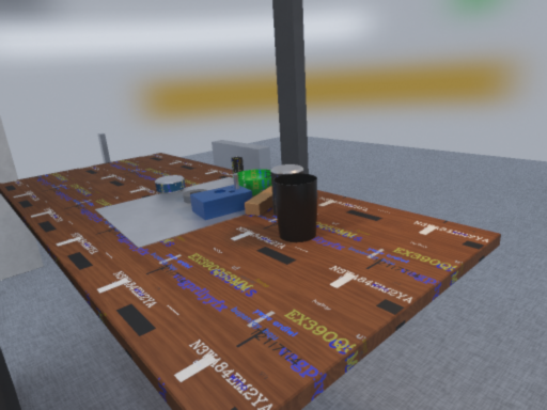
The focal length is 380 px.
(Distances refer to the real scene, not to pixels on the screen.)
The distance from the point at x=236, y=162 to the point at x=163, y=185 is 240 millimeters.
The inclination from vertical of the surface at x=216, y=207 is 0 deg.
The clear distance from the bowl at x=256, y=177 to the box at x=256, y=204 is 10 millimeters.
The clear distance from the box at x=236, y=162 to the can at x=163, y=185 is 163 millimeters.
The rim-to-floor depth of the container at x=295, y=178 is 115 millimeters.
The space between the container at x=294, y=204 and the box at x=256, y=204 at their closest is 101 millimeters.
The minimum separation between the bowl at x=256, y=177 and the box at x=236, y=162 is 111 millimeters.
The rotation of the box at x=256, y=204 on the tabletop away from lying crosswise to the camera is 64 deg.
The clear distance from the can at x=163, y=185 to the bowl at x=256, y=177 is 166 millimeters.
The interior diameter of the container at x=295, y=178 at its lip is 83 millimeters.
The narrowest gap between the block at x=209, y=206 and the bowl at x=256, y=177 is 19 millimeters.
